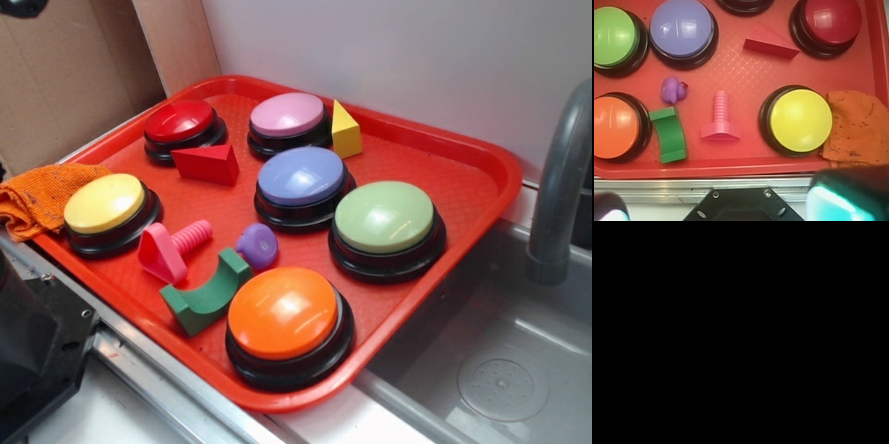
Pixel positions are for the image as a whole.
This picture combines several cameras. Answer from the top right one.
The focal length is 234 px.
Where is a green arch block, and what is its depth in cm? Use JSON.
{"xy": [671, 134], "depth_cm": 27.7}
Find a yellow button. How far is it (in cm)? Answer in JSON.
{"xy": [798, 120], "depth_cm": 26.0}
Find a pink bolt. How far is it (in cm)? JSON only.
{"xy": [720, 118], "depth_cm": 27.6}
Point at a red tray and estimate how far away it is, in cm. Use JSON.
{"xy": [865, 56], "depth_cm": 30.6}
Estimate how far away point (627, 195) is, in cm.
28.0
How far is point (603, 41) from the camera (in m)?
0.263
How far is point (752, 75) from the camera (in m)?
0.298
